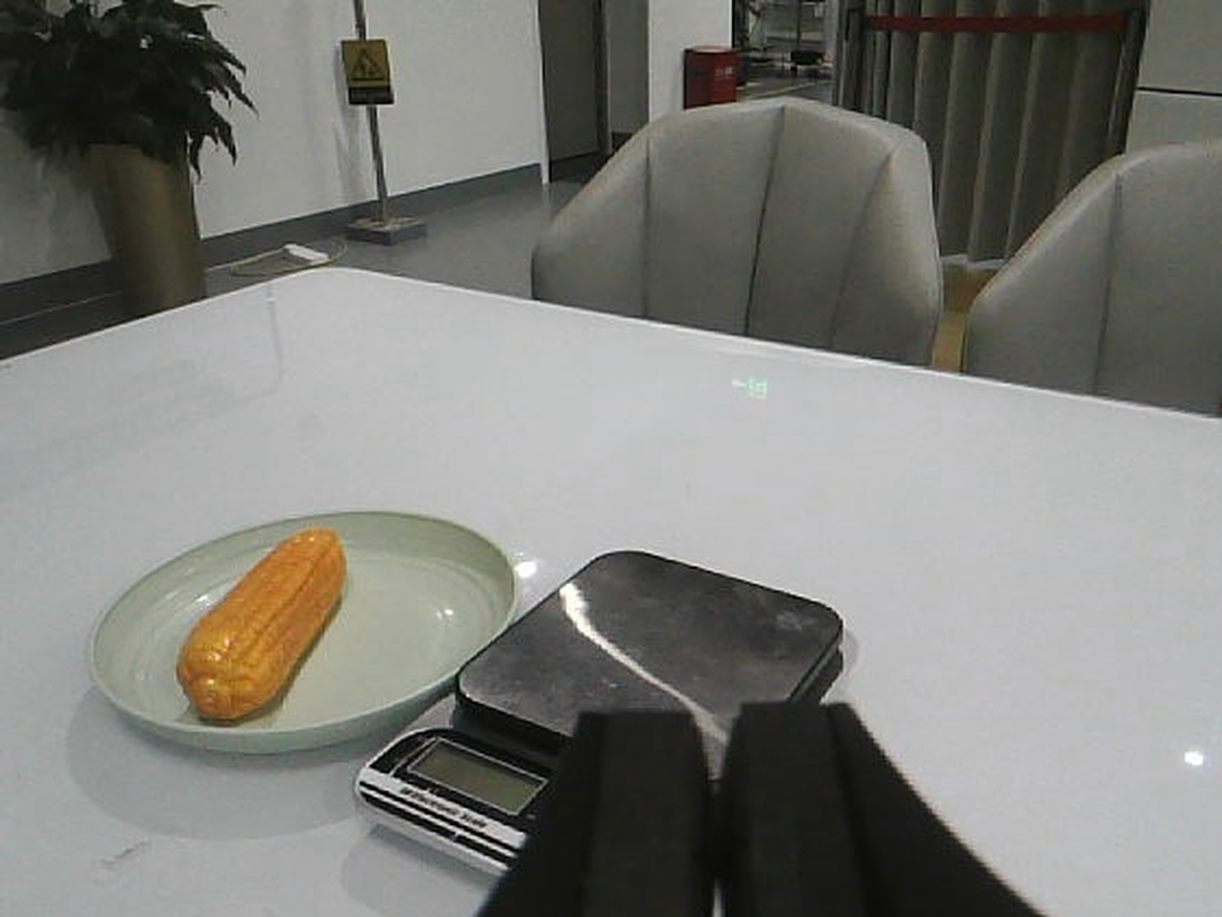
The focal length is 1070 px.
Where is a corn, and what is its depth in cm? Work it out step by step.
Location: (240, 658)
Endpoints: (234, 590), (303, 659)
Span in pixels = √((303 − 234)² + (659 − 590)²) = 98 px
Actual span ≈ 4.6 cm
Distance from the camera = focal length × actual span / span in pixels = 1070 × 4.6 / 98 = 50.2 cm
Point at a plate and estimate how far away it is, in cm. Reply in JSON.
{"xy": [428, 589], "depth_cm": 57.8}
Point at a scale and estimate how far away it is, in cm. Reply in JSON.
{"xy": [641, 632], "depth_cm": 48.9}
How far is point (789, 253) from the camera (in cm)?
124.5
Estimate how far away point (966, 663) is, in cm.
53.6
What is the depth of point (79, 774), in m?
0.462
